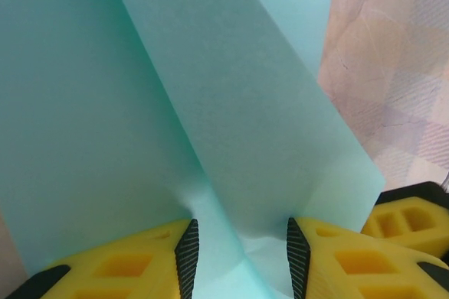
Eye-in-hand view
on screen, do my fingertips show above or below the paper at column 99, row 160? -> Below
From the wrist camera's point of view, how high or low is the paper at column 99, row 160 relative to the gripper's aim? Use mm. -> Up 36 millimeters
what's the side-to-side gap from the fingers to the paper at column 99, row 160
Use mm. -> Left 31 millimeters
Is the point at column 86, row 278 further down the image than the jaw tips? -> Yes
